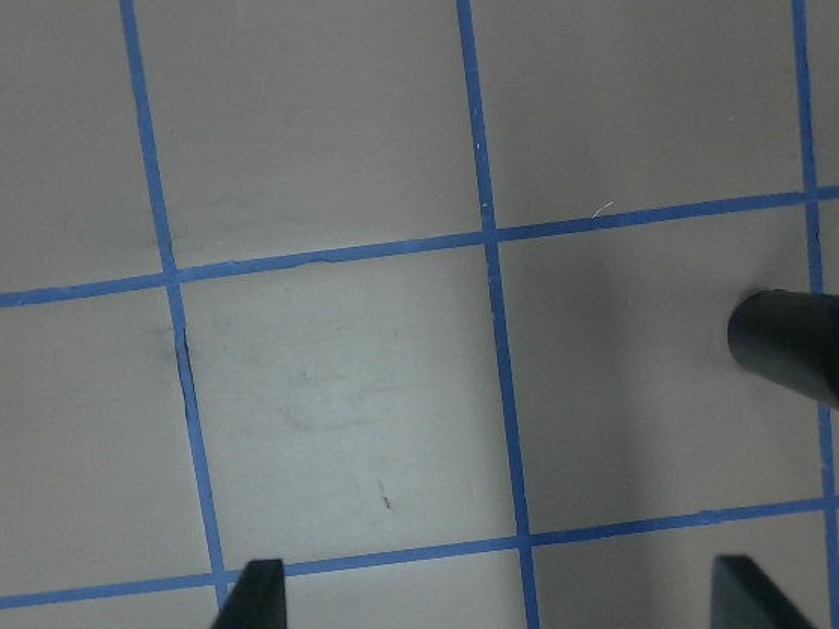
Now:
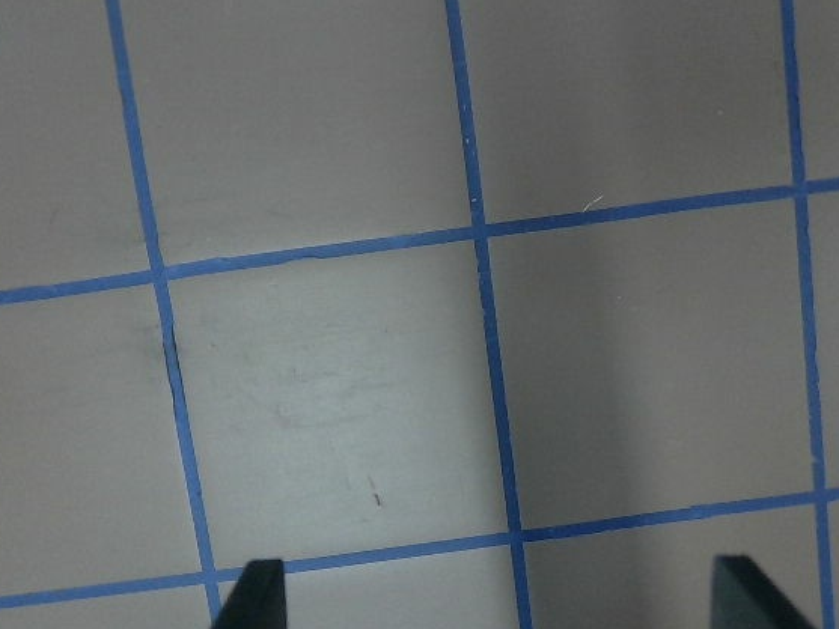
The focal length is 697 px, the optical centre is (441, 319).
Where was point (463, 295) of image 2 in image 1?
[473, 300]
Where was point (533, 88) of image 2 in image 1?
[545, 93]
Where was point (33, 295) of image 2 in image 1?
[47, 297]
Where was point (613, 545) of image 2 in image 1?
[622, 550]
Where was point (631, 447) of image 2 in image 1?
[640, 452]
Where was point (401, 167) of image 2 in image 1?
[412, 172]
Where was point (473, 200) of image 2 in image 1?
[484, 205]
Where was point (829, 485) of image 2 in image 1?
[838, 491]
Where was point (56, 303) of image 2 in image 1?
[69, 305]
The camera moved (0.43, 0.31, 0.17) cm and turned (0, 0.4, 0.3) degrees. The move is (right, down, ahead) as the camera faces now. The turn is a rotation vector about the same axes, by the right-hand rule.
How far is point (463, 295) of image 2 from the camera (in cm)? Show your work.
Match in image 1: (473, 300)
Lens distortion: small
Without the rotation = (473, 300) rotated by (0, -0.4, -0.3) degrees = (468, 300)
Parallax in x = 468 - 463 = 5 px, too small to triangulate
Depth by eye ≈ 52.3 cm
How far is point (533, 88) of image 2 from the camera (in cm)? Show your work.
Match in image 1: (545, 93)
Lens distortion: small
Without the rotation = (545, 93) rotated by (0, -0.4, -0.3) degrees = (539, 93)
Parallax in x = 539 - 533 = 6 px, too small to triangulate
Depth by eye ≈ 50.8 cm
